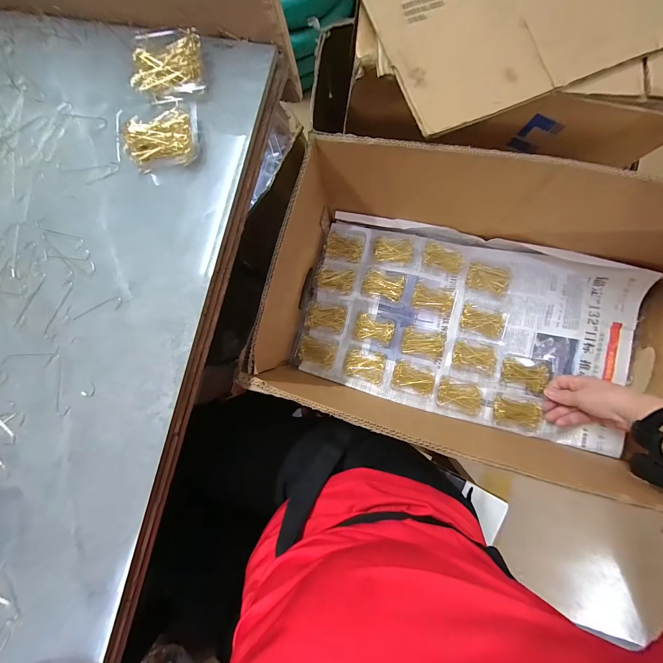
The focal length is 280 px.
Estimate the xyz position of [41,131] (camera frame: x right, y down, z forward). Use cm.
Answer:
(-32.7, -22.5, 32.0)

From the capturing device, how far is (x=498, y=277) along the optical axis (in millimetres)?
504

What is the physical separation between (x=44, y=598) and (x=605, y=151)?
0.957 m

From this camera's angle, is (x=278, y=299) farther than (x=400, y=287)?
No

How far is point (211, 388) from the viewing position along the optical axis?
0.359 meters

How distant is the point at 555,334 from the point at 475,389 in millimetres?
171

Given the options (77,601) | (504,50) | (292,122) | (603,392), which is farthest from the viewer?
(292,122)

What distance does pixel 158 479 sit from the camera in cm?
28.2

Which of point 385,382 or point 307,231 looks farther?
point 385,382

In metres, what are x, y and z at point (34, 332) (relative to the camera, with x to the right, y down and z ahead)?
(-0.319, 0.001, 0.305)

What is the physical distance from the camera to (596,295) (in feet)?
1.613

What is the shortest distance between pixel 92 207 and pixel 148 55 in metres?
0.161

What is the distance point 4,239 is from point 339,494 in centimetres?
48.6

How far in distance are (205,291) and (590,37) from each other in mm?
552

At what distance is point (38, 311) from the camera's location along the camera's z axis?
1.005 ft

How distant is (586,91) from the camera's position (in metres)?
0.348

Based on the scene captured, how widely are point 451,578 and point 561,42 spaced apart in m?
0.567

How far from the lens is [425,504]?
0.337 meters

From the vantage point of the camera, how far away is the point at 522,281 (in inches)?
20.18

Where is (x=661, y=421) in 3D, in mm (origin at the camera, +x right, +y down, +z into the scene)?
(379, 103, 326)

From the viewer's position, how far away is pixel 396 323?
53.3cm

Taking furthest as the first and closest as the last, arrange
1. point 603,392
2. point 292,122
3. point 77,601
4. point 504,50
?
1. point 292,122
2. point 603,392
3. point 504,50
4. point 77,601
